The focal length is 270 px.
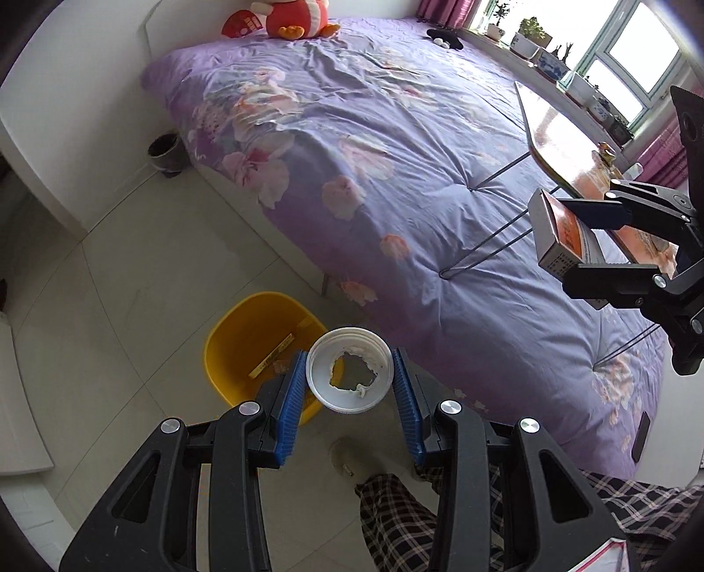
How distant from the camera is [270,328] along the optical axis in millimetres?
588

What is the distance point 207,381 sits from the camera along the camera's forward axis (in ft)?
2.309

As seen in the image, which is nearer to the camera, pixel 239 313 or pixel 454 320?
pixel 454 320

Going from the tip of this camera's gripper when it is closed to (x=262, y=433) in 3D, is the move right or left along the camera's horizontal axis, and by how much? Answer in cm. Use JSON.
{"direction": "left", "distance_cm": 2.6}

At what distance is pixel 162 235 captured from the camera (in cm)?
83.7

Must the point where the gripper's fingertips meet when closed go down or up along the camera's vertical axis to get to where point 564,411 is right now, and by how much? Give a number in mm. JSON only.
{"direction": "down", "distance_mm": 185}

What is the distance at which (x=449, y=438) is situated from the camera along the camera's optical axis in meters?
0.066

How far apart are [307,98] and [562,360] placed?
2.517 feet

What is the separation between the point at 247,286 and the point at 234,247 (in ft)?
0.517

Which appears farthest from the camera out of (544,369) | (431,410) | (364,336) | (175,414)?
(175,414)

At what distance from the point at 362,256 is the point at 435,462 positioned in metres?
0.370

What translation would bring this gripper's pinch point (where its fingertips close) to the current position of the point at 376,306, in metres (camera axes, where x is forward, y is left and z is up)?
(0.320, -0.043, 0.008)

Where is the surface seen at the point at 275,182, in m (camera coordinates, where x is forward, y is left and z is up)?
(0.453, 0.139, 0.197)

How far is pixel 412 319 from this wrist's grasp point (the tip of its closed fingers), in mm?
295

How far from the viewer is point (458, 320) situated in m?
0.391

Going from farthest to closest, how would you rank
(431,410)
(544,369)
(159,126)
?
(159,126) > (544,369) > (431,410)

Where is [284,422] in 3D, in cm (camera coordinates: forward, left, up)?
(7.3, 2.0, -4.0)

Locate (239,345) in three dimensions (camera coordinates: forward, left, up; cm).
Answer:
(52.1, 23.3, -11.6)

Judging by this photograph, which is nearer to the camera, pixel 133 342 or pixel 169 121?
pixel 133 342

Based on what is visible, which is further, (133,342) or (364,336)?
(133,342)

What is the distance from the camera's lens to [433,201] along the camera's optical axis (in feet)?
1.460

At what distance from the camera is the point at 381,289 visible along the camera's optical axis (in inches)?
16.73

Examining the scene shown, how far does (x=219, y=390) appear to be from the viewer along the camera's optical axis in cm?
38.4

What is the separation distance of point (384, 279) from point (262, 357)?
14.79 inches

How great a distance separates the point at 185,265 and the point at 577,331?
3.754ft

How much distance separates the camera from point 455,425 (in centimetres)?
6.7

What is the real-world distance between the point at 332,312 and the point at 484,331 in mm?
536
